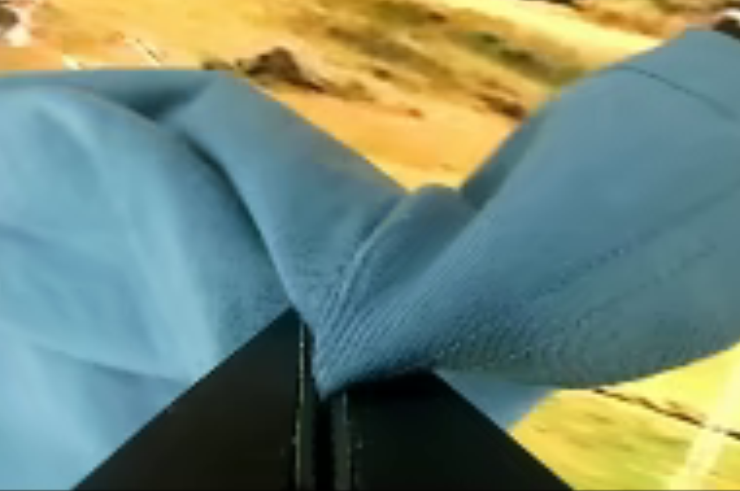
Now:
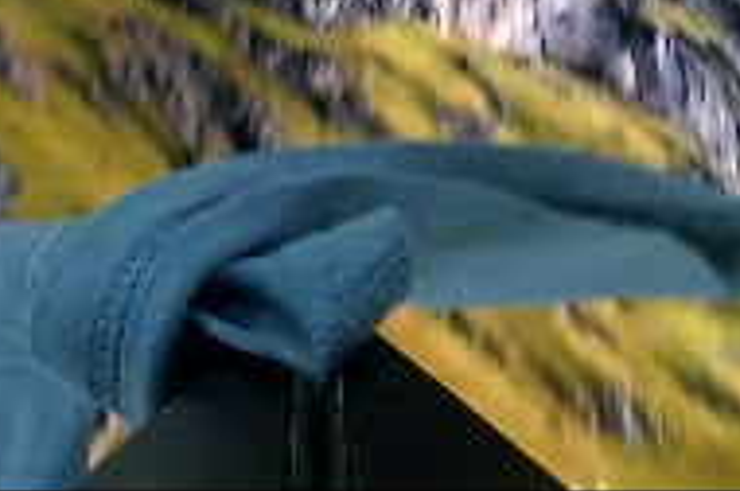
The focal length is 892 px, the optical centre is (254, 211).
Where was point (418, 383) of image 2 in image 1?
on the gripper
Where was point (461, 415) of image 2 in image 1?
on the gripper
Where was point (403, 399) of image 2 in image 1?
on the gripper
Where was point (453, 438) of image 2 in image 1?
on the gripper
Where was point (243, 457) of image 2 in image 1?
on the gripper
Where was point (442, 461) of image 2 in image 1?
on the gripper
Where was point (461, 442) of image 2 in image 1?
on the gripper
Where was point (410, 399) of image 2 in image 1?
on the gripper
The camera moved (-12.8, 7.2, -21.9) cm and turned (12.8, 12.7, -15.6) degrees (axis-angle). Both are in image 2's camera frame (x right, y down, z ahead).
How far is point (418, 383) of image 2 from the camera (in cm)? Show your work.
Match in image 1: it moves with the camera, so can't triangulate
Estimated depth ≈ 13.5 cm
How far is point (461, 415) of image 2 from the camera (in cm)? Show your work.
Match in image 1: it moves with the camera, so can't triangulate
Estimated depth ≈ 12.3 cm
